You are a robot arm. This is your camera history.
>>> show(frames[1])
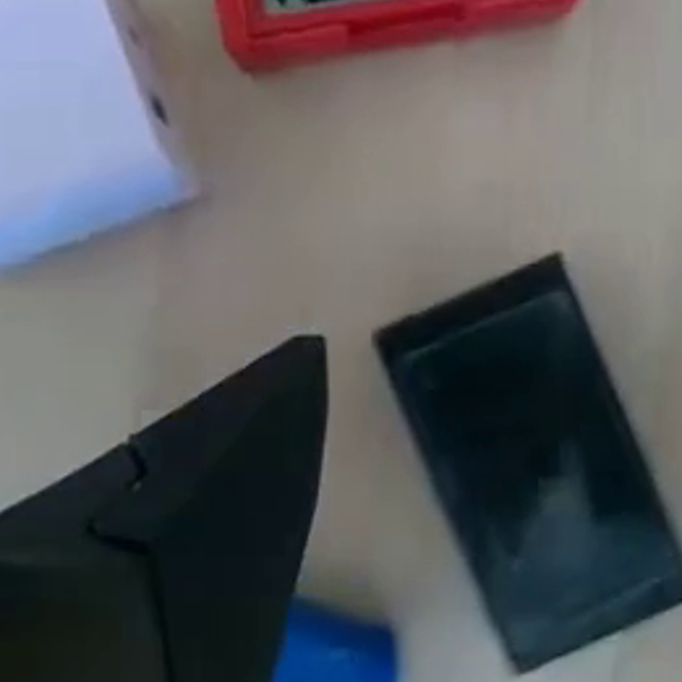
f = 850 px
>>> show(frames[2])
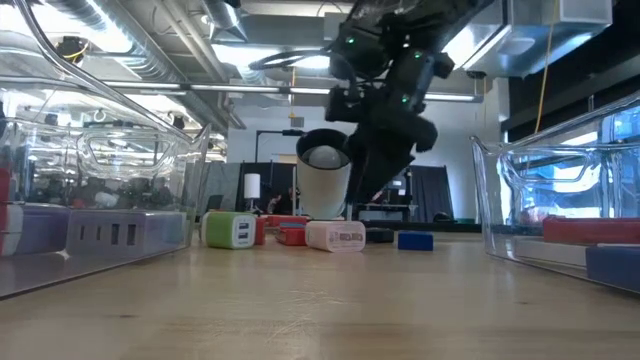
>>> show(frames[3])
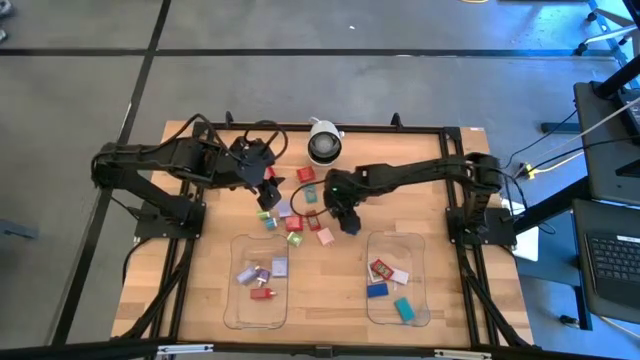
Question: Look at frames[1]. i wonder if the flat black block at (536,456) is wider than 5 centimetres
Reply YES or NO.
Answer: NO

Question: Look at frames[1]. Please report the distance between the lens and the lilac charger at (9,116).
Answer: 13.0 centimetres

